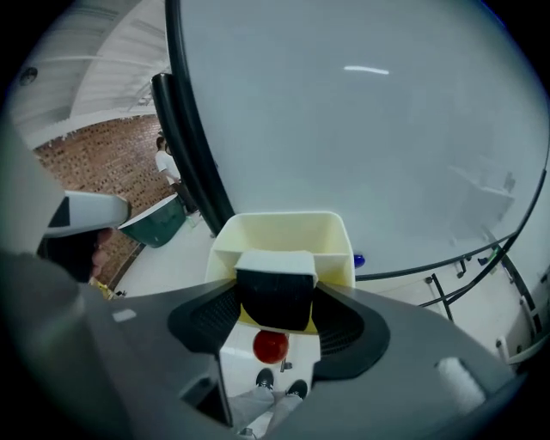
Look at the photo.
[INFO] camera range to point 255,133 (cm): 9.0
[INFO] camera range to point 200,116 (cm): 8.3
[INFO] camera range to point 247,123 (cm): 8.6
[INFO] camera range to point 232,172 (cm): 11.0
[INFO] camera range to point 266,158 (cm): 10.0
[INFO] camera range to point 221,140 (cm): 9.5
